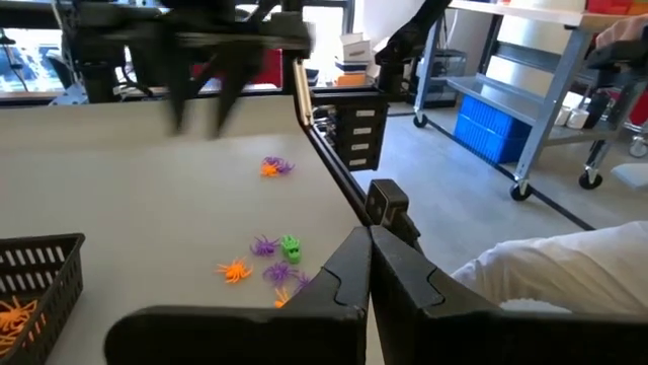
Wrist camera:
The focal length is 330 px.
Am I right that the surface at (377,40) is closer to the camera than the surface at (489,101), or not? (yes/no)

no

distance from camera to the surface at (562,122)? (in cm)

188

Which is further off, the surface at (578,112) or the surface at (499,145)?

surface at (499,145)

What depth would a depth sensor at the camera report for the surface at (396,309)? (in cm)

7

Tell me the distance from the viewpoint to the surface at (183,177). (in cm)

45

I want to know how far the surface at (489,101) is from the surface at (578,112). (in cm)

55

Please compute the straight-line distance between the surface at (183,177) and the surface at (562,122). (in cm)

214

